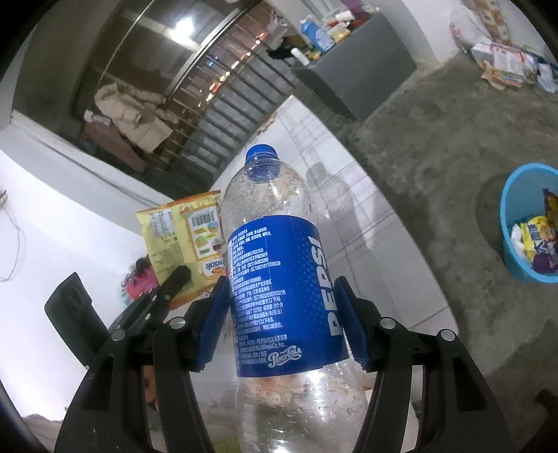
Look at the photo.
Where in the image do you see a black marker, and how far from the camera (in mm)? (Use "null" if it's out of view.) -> null
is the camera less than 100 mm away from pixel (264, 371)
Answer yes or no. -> yes
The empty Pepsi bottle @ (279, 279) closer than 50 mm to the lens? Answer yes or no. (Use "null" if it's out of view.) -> no
